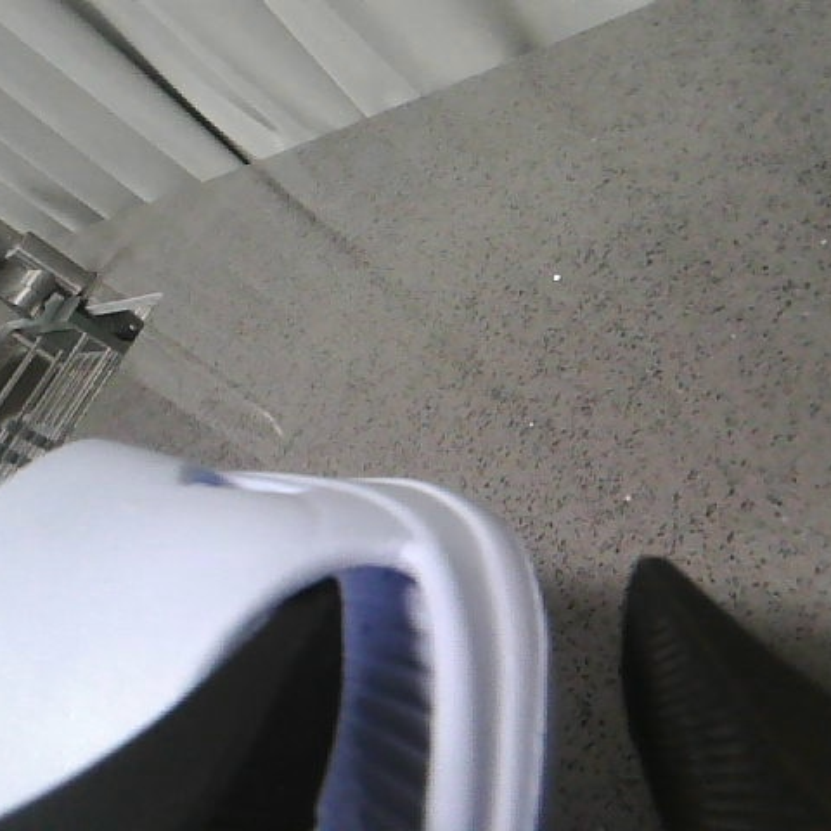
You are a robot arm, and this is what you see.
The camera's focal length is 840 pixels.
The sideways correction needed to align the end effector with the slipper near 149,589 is 46 mm left.
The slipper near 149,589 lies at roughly 116 mm from the camera.
